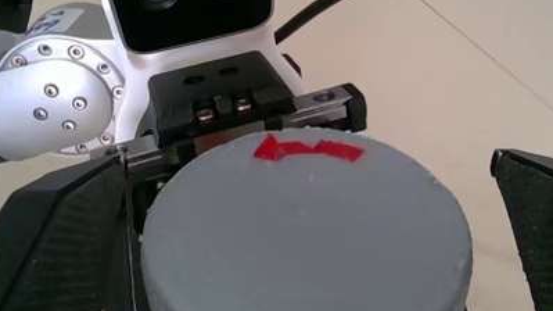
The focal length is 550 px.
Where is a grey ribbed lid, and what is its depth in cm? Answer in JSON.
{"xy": [305, 253], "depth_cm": 7.3}
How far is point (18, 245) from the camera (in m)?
0.06
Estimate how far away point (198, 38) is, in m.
0.15
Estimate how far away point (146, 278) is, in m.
0.07
